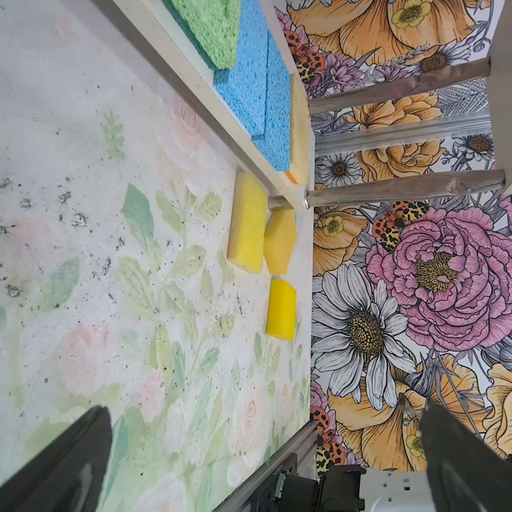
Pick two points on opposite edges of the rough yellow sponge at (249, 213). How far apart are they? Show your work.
Actual size ≈ 12.1 cm
Endpoints: (243, 269), (254, 177)
Size in the image = √((254 - 243)² + (269 - 177)²) = 93 px
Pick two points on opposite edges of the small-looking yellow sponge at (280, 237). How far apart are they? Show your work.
Actual size ≈ 10.4 cm
Endpoints: (279, 274), (281, 209)
Size in the image = √((281 - 279)² + (274 - 209)²) = 65 px
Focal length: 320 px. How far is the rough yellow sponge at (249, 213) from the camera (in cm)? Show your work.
Distance = focal length × actual size / size in the image = 320 × 12.1 / 93 = 41.6 cm
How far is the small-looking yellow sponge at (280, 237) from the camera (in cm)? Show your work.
Distance = focal length × actual size / size in the image = 320 × 10.4 / 65 = 51.2 cm
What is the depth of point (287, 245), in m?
0.552
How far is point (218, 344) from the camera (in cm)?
37.3
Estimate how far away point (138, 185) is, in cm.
26.3
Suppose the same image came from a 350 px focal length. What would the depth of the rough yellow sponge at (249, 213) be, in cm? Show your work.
Distance = focal length × actual size / size in the image = 350 × 12.1 / 93 = 45.5 cm
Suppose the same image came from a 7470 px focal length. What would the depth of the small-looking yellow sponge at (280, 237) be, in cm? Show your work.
Distance = focal length × actual size / size in the image = 7470 × 10.4 / 65 = 1195.2 cm
